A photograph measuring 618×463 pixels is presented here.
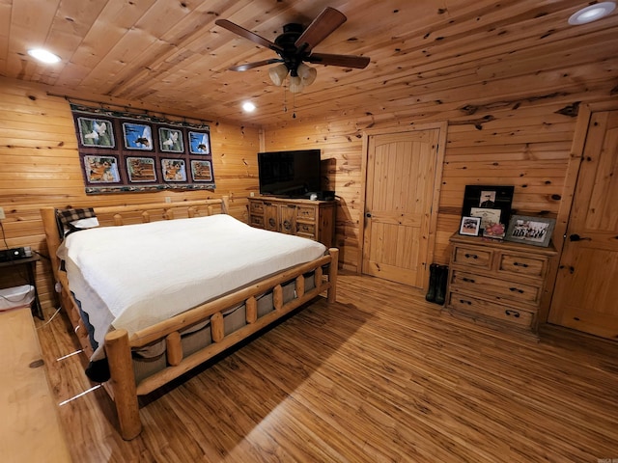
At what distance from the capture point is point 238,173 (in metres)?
4.68

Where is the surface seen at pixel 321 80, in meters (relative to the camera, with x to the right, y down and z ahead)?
(0.12, -1.53, 2.68)

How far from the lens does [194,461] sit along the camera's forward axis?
1420 millimetres

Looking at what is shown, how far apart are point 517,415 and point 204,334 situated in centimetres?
215

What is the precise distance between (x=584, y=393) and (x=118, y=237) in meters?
4.19

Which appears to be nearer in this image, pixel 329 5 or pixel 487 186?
pixel 329 5

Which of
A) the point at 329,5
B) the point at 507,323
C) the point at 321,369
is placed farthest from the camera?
the point at 507,323

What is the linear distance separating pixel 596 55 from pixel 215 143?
14.4 ft

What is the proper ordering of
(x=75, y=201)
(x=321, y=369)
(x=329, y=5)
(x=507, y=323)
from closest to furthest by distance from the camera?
1. (x=329, y=5)
2. (x=321, y=369)
3. (x=507, y=323)
4. (x=75, y=201)

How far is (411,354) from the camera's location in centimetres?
228

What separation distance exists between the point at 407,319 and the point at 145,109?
4.18 metres

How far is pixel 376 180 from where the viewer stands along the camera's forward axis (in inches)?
148

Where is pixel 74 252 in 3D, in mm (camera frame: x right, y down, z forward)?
(-2125, 188, 2400)

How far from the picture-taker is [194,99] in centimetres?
336

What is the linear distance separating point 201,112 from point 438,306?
166 inches

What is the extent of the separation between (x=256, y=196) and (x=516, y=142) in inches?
149

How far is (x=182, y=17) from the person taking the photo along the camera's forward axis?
164 centimetres

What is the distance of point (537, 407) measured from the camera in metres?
1.77

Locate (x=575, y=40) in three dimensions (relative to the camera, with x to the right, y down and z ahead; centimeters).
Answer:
(188, -135, 187)

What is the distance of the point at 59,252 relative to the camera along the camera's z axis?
109 inches

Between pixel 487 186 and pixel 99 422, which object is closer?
pixel 99 422

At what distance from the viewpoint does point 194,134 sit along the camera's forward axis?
13.2 ft

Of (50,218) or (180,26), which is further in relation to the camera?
(50,218)
